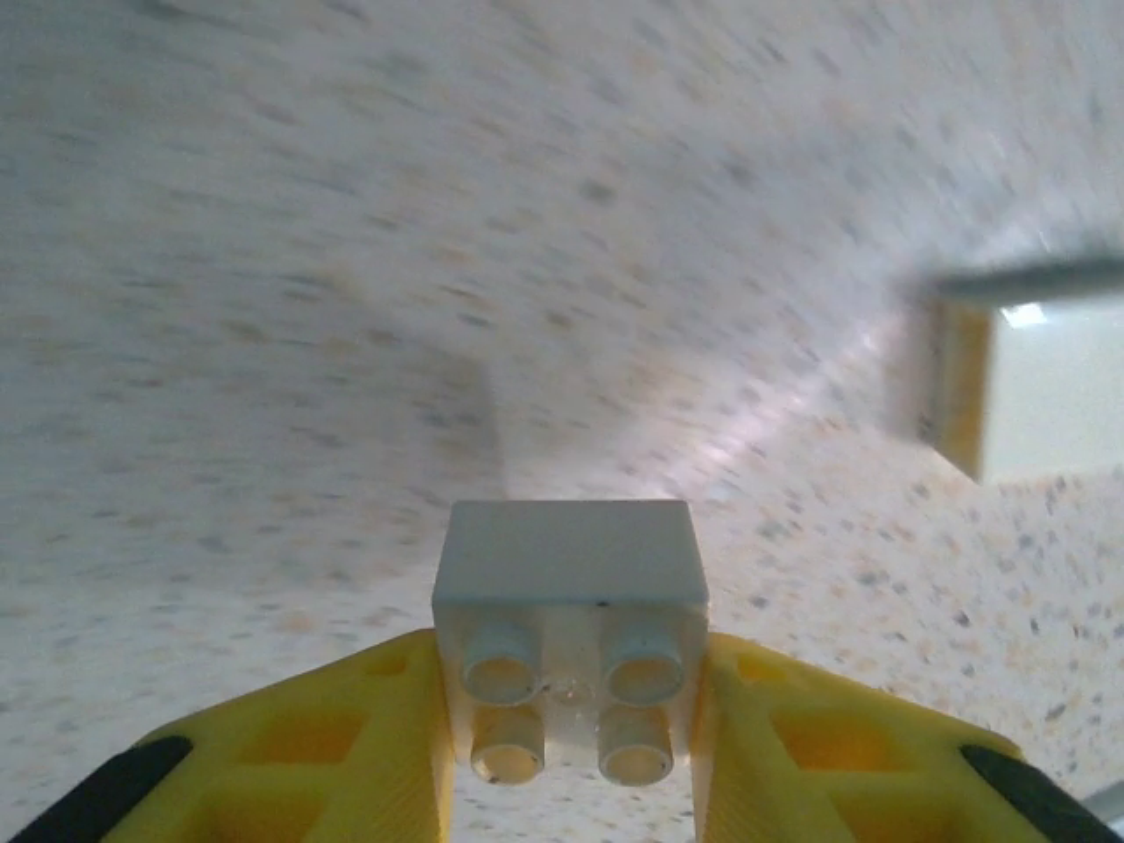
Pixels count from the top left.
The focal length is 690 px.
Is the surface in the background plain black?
No, it is a pale surface with speckles.
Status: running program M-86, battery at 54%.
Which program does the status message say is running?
M-86
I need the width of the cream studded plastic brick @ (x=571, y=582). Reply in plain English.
Approximately 3.1 cm.
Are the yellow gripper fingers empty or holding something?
Holding something
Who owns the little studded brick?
I can't tell from the photo who owns it.
